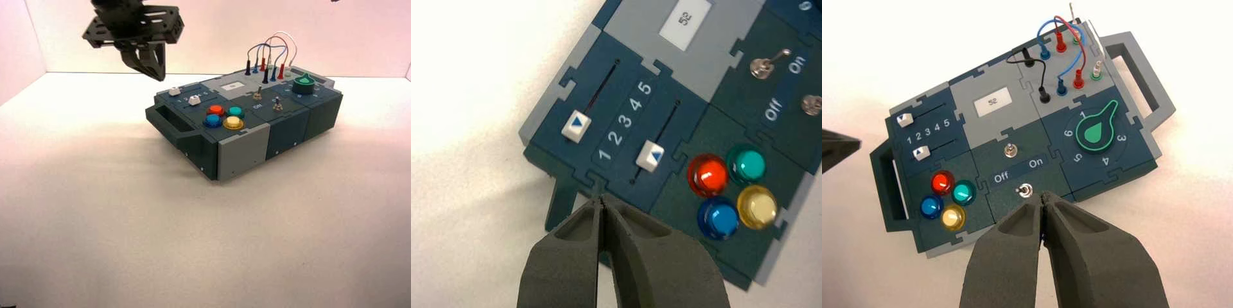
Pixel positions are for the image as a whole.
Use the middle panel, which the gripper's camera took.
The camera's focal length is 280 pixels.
required jaw opening for the top slider at (576,126): 0.014 m.
the top slider at (576,126) depth from viewpoint: 0.189 m.
